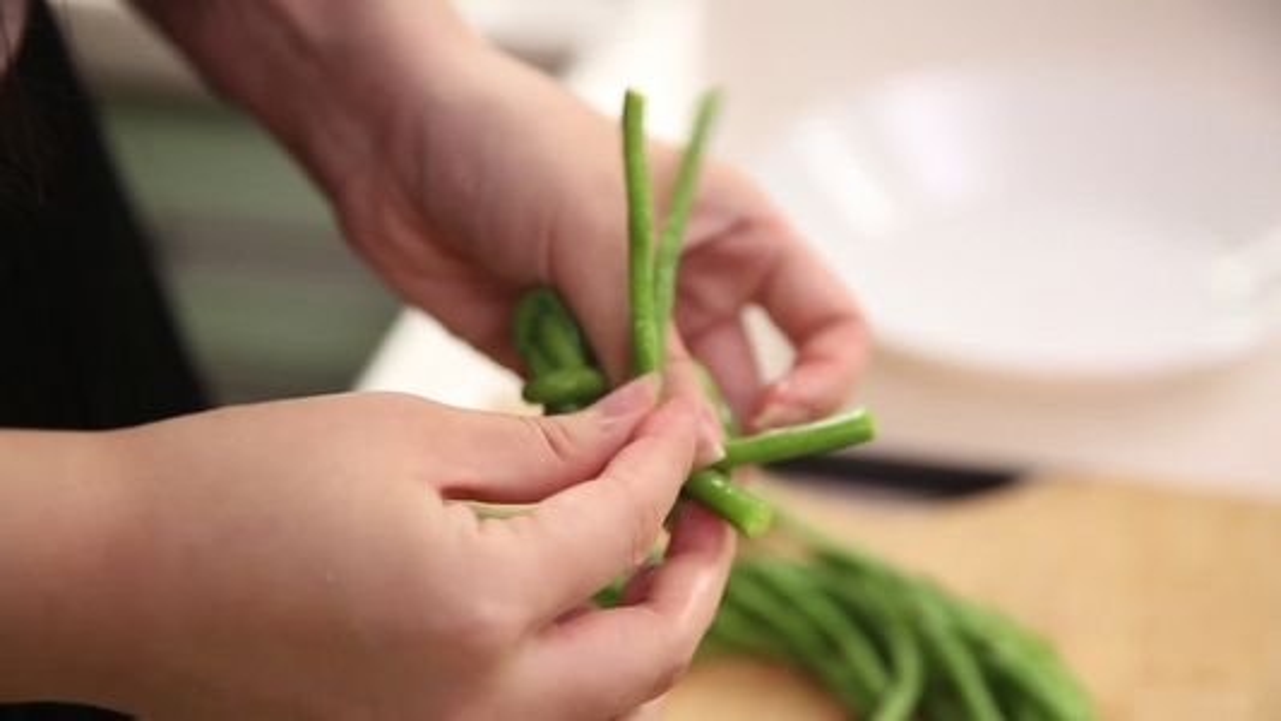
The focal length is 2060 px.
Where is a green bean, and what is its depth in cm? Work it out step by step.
Location: (640, 239)
Edge pixels: (630, 90), (645, 373)
Size in pixels = √((645 - 630)² + (373 - 90)²) = 283 px
Actual size ≈ 7.0 cm
Depth = focal length · actual size / size in pixels = 2060 · 7.0 / 283 = 51.0 cm
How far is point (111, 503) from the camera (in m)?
0.430
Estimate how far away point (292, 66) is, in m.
0.602
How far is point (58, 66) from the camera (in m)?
0.587
